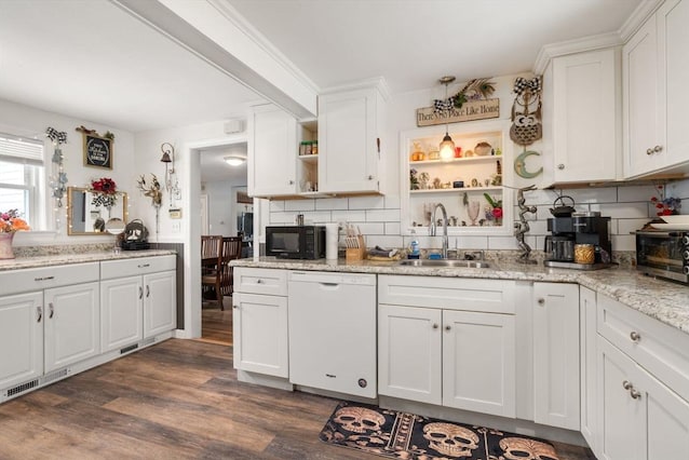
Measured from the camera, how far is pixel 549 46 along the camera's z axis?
2028 mm

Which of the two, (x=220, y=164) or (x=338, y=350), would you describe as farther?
(x=220, y=164)

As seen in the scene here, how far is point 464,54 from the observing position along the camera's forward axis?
7.07ft

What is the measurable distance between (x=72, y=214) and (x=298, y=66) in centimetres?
279

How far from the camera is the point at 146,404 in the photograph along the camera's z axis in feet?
7.21

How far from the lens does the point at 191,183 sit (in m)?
3.56

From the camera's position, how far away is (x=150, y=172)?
3.73 m

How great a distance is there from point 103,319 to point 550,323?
3441mm

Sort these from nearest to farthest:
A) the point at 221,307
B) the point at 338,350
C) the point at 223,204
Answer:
the point at 338,350
the point at 221,307
the point at 223,204

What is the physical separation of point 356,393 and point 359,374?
13 centimetres

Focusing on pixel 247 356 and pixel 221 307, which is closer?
pixel 247 356

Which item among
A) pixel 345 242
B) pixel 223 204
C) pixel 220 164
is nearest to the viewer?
pixel 345 242

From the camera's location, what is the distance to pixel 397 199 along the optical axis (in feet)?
8.95

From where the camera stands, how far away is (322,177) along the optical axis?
2620 millimetres

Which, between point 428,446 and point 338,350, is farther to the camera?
point 338,350

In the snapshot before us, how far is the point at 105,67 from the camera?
7.43 ft

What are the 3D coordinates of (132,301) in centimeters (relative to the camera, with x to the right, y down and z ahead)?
(-204, 69, 309)

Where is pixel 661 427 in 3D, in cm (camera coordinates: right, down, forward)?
(102, 64, 104)

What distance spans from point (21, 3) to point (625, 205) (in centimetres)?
369

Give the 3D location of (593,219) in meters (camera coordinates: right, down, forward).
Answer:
(1.49, -0.06, 1.93)

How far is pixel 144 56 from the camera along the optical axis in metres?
2.13

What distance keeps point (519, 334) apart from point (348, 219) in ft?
5.16

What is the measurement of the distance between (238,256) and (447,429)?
4.11 m
